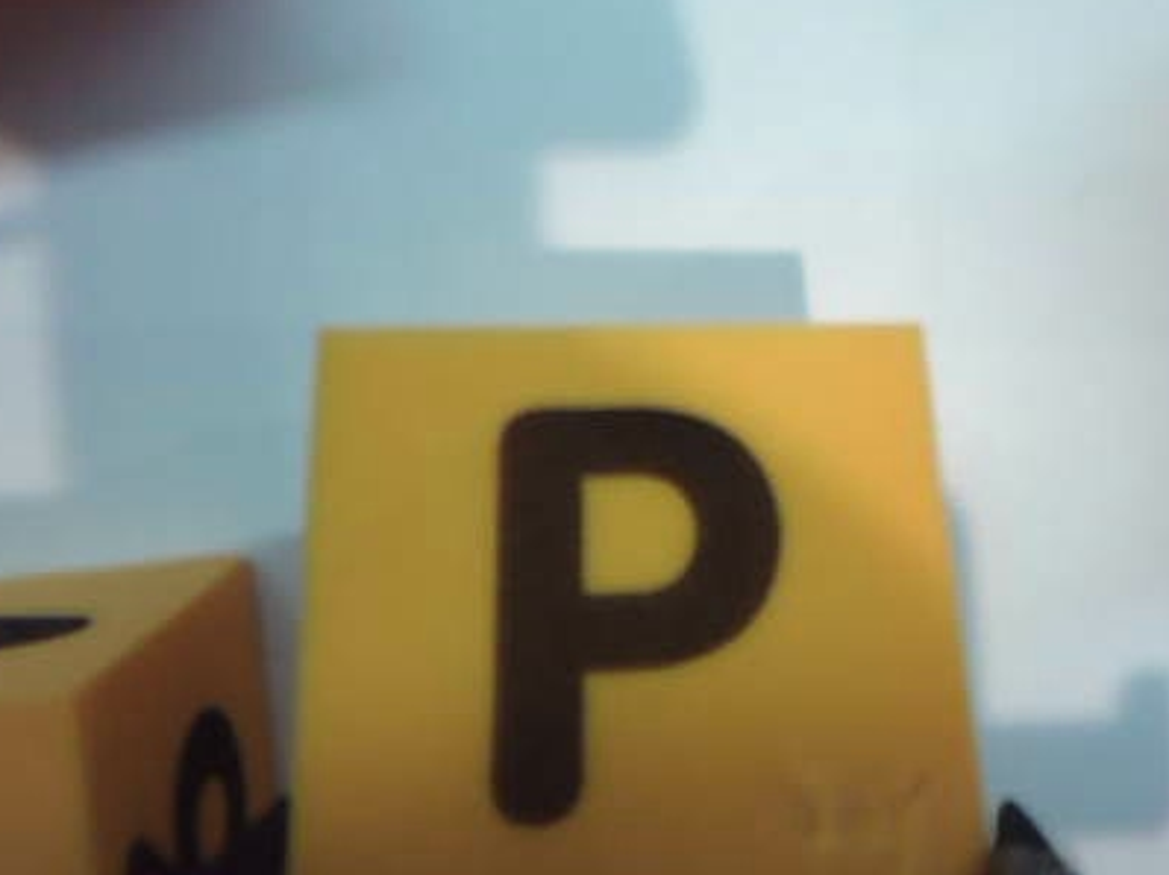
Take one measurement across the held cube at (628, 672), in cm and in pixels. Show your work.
Actual span ≈ 4.7 cm
Endpoints: (302, 676), (960, 668)
Apparent span = √((960 − 302)² + (676 − 668)²) = 658 px
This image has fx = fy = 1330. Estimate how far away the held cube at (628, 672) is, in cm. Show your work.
Distance = focal length × actual span ÷ apparent span = 1330 × 4.7 ÷ 658 = 9.5 cm
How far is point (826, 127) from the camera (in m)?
0.16
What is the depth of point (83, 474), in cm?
15.2
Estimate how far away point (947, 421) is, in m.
0.16
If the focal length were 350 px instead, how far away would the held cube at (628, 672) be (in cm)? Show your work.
Distance = focal length × actual span ÷ apparent span = 350 × 4.7 ÷ 658 = 2.5 cm
